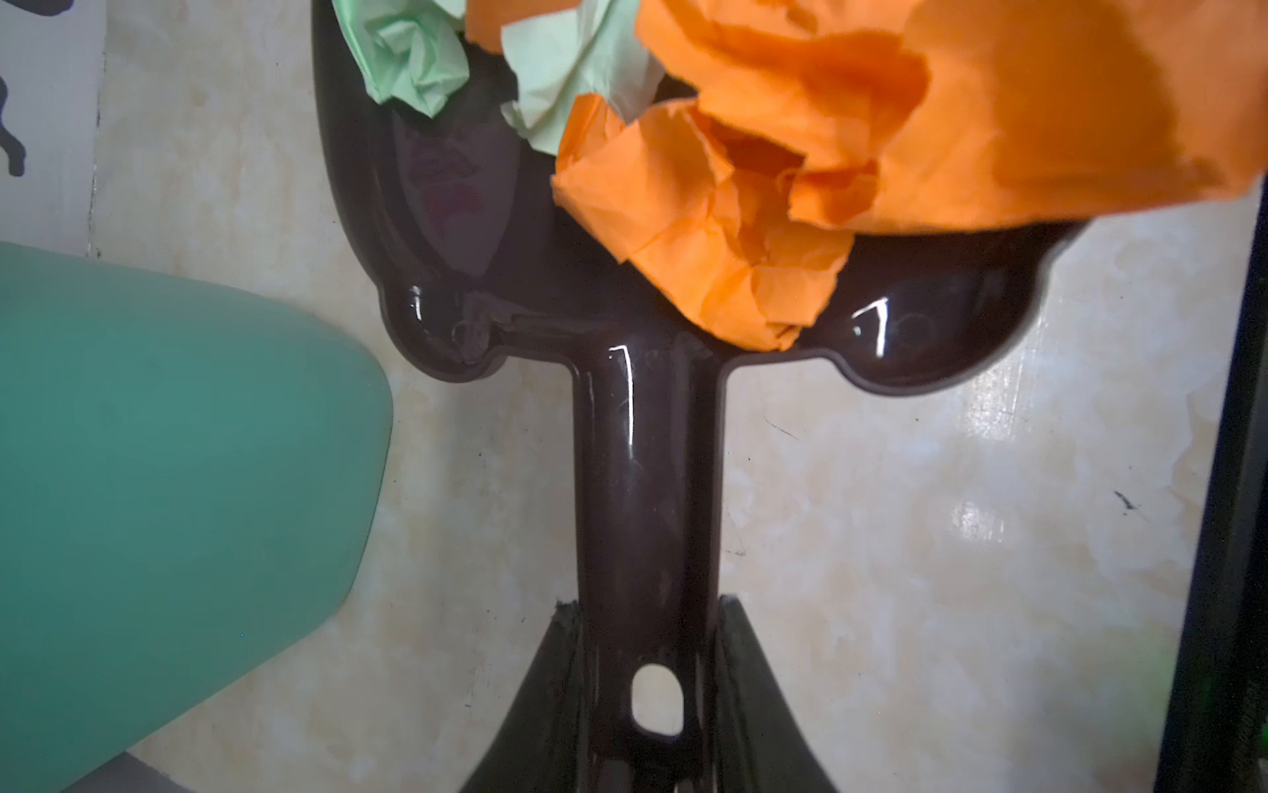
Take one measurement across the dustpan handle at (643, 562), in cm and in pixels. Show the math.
Physical size ≈ 2.6 cm
Endpoints: (578, 562), (718, 562)
Size in the image = 718 - 578 = 140 px
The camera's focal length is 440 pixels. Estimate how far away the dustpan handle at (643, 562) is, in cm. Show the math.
Depth = focal length × physical size / size in the image = 440 × 2.6 / 140 = 8.2 cm
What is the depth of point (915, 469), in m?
0.193
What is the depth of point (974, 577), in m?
0.188
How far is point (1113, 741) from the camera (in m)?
0.176
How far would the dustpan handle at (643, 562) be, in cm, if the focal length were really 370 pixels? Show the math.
Depth = focal length × physical size / size in the image = 370 × 2.6 / 140 = 6.9 cm
